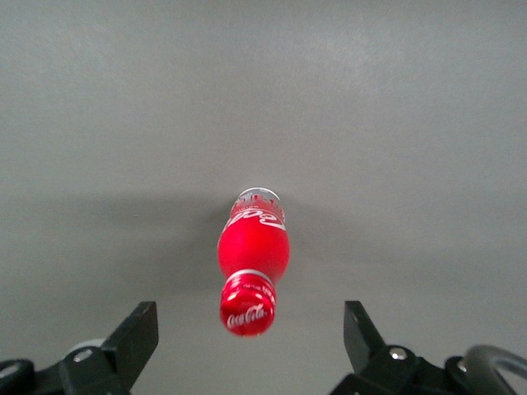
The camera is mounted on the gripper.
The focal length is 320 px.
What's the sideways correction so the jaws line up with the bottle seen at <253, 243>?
0.2 cm right, approximately.

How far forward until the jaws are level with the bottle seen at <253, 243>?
Close to 2.5 cm.

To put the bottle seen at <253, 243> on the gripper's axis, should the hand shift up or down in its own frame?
Go up.

